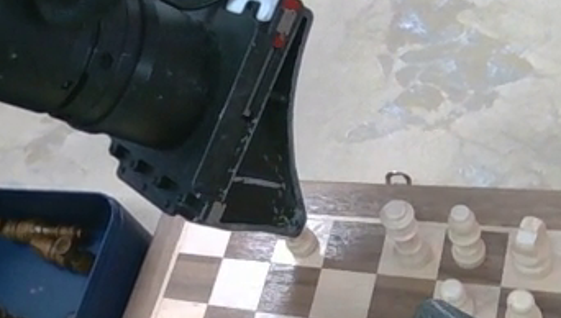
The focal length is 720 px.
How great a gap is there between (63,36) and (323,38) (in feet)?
1.002

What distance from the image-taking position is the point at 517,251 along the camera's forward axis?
0.327m

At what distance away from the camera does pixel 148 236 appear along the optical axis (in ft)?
1.438

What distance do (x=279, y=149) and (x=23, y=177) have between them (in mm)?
298

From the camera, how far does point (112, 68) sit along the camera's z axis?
0.250 meters

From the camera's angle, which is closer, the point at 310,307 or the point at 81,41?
the point at 81,41

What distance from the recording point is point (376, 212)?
0.395 m

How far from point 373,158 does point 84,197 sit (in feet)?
0.592

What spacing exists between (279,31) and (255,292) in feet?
0.536

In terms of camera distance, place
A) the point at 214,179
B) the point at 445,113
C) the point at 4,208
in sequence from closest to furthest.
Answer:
the point at 214,179 < the point at 445,113 < the point at 4,208

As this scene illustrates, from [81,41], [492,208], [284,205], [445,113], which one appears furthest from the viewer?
[445,113]

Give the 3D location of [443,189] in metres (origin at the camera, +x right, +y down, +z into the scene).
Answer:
(0.086, 0.017, 0.390)

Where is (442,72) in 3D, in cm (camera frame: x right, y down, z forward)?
(10.0, -5.2, 46.7)

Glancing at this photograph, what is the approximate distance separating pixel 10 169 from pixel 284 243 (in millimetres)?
274

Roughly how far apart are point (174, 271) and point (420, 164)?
15.9cm

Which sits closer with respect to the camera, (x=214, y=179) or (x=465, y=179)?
(x=214, y=179)

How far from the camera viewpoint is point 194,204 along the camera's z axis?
0.285m

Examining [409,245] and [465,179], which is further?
[465,179]

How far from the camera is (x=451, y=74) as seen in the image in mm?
463

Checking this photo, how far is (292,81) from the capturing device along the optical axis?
309 mm

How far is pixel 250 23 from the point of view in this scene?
0.914 feet

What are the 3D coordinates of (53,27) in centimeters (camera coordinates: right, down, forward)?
(-7.4, -4.3, 23.1)

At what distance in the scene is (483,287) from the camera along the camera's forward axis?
351mm
